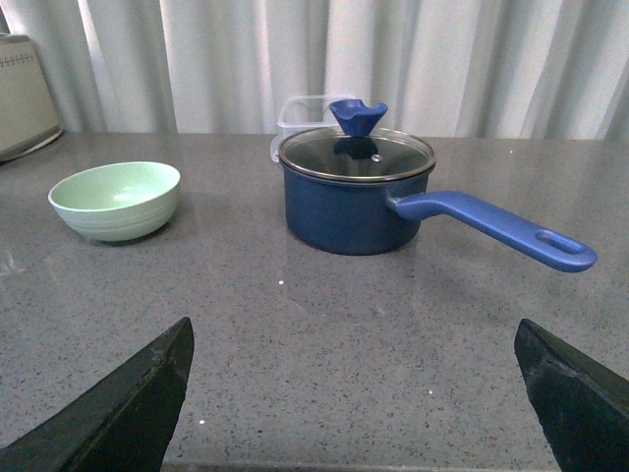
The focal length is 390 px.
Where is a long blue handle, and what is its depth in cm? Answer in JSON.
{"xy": [551, 248], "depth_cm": 25.1}
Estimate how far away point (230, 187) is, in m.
0.575
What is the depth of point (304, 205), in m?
0.407
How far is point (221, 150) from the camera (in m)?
0.720
